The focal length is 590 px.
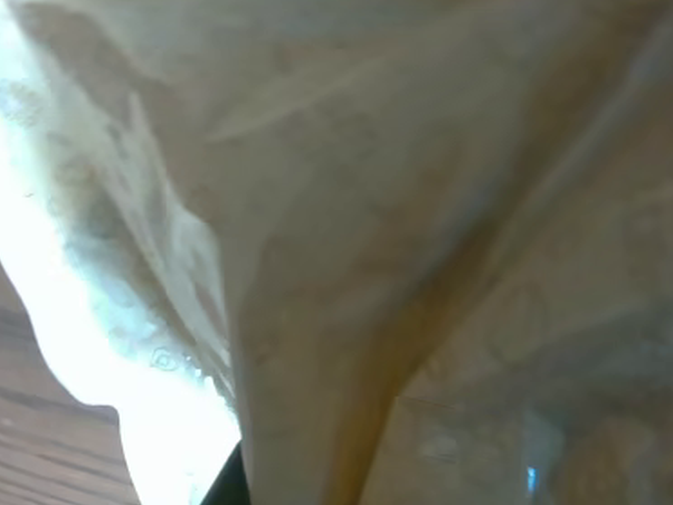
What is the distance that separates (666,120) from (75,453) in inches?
5.37

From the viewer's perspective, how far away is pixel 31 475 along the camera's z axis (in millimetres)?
137

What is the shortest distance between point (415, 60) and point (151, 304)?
0.065 metres

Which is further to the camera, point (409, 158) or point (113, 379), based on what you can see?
point (113, 379)

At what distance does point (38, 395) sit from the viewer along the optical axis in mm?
126

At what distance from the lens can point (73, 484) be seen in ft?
0.450

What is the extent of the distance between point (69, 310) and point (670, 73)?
0.111m

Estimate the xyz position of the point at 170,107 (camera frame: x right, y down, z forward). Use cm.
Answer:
(-2.7, -2.4, 9.5)

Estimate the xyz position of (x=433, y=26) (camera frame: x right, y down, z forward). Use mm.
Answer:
(14, -33, 89)

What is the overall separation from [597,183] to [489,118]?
0.82 inches

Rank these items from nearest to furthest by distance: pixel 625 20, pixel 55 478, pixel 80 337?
pixel 625 20
pixel 80 337
pixel 55 478

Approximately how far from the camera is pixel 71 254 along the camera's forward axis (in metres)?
0.108

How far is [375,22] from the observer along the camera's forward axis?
0.294ft

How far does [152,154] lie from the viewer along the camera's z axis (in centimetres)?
9.7

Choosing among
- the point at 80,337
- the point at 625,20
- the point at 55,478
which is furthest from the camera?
the point at 55,478

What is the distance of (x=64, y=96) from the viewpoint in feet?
0.314

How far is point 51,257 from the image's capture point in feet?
0.355

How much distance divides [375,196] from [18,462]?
110 mm

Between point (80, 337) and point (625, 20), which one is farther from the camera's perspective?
point (80, 337)

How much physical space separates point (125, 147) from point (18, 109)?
2.1cm

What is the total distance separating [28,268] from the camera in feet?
0.361

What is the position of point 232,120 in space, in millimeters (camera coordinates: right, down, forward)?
(-17, -22, 96)

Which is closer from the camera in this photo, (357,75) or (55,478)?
(357,75)
